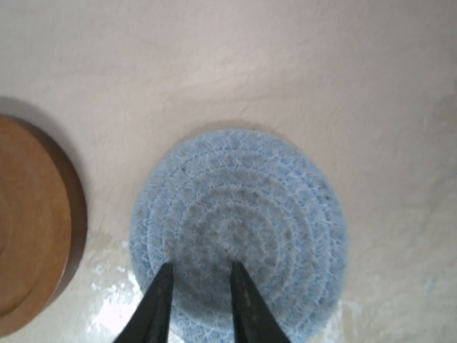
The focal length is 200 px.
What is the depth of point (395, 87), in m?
0.098
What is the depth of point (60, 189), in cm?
9.6
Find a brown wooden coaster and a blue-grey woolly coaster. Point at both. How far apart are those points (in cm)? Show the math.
Brown wooden coaster: pixel (6, 214), depth ~ 10.1 cm
Blue-grey woolly coaster: pixel (235, 197), depth ~ 10.1 cm
Difference in the image plane ~ 11.7 cm
Depth difference = 10.1 - 10.1 = 0.0 cm
Straight-line distance = sqrt(difference in the image plane**2 + depth difference**2) = sqrt(11.7**2 + 0.0**2) = 11.7 cm
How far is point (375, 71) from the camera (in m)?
0.098
